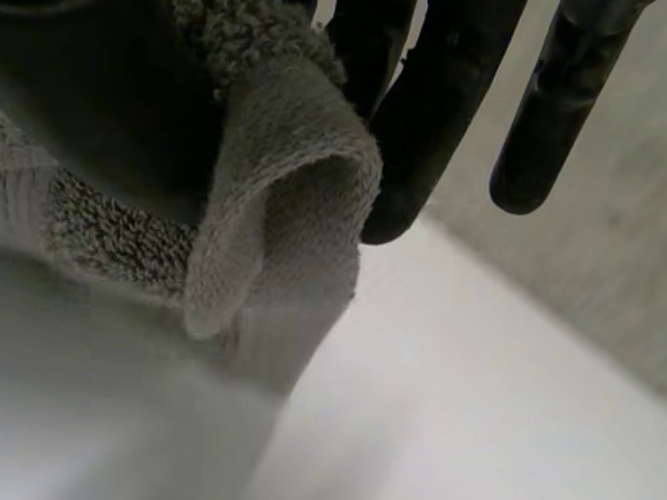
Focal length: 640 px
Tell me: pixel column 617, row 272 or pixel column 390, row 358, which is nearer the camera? pixel column 390, row 358
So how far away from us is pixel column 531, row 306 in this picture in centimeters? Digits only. 59.4
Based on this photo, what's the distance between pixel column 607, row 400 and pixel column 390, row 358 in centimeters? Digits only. 23.3
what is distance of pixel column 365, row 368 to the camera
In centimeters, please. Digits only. 36.3
